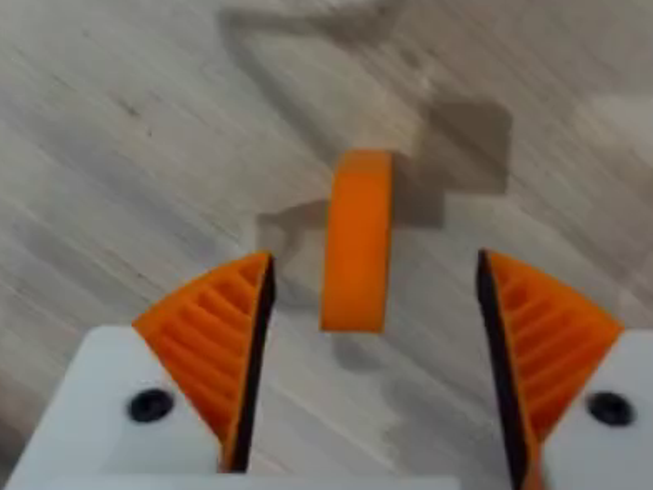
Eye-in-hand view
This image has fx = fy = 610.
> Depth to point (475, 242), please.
Around 264 mm.
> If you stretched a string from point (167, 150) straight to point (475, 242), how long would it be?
About 139 mm.
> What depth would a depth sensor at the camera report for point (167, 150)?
Maybe 266 mm.
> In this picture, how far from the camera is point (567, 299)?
Close to 178 mm.
